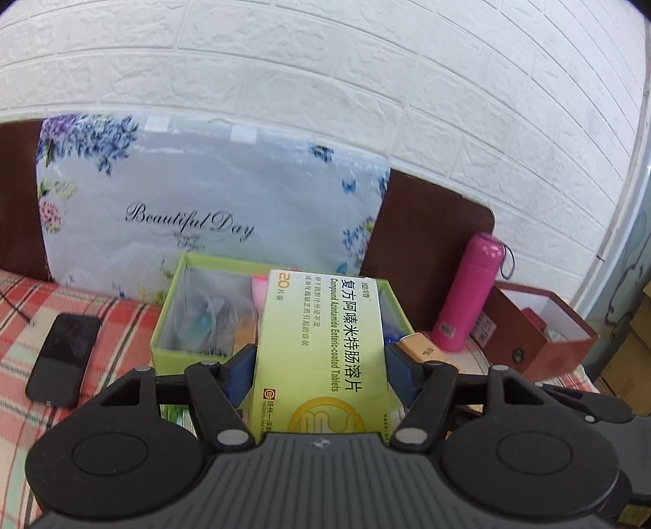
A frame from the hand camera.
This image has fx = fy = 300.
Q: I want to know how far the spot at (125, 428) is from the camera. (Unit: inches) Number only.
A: 2.2
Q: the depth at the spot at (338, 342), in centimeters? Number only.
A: 14.6
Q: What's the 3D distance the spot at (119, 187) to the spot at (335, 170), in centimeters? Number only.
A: 27.4
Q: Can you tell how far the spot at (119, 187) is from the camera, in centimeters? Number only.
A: 30.5
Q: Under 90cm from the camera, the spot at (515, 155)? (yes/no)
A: Yes
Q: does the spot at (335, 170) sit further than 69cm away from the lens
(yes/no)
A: No
